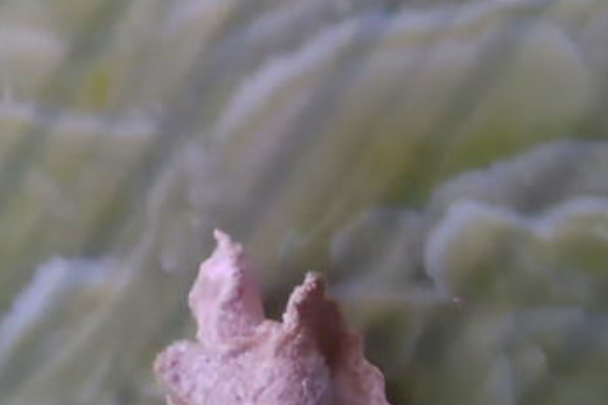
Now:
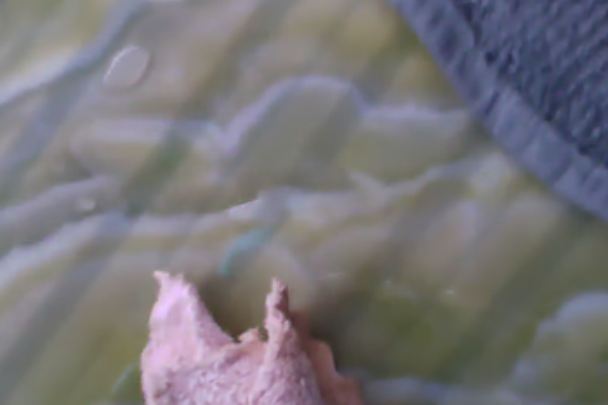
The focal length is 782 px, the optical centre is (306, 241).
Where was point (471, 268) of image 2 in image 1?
out of view
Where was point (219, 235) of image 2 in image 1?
[482, 18]
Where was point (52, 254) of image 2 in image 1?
[309, 56]
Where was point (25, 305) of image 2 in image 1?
[281, 112]
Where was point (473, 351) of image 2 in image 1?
out of view
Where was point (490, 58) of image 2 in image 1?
out of view
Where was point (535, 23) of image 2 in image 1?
out of view
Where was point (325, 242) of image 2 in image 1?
[595, 14]
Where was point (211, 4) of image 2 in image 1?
out of view
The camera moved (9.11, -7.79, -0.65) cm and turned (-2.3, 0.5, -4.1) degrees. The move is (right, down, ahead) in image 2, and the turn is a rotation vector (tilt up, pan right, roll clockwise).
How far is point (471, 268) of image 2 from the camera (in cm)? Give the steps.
In image 1: out of view, so can't triangulate
Estimated depth ≈ 25.9 cm
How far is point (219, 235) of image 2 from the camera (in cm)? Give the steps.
In image 1: (482, 18)
Lens distortion: small
Without the rotation = (482, 18) rotated by (2.3, -0.5, 4.1) degrees = (494, -3)
Shift in x = 494 - 219 = 275 px
Pixels from centre = 494 - 306 = 188 px
Depth = (focal length × move right - pixels from centre × move ahead) / shift = (782 × 9.11 - 188 × (-0.65)) / 275 = (7124.02 - (-122.2)) / 275 = 7246.22 / 275 = 26.3 cm
